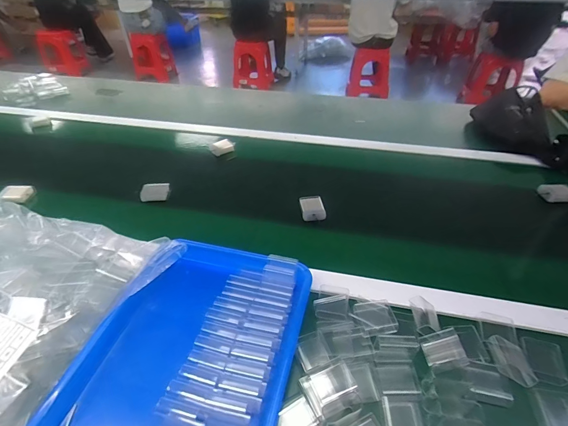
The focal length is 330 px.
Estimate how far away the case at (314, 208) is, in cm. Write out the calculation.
Edges: (300, 208), (325, 208)
Real size ≈ 4.6 cm
Size in pixels = 325 − 300 = 25 px
Distance from the camera = focal length × real size / size in pixels = 330 × 4.6 / 25 = 60.7 cm
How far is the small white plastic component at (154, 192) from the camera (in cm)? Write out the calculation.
Edges: (139, 193), (170, 192)
Real size ≈ 6.2 cm
Size in pixels = √((170 − 139)² + (193 − 192)²) = 31 px
Distance from the camera = focal length × real size / size in pixels = 330 × 6.2 / 31 = 66.0 cm
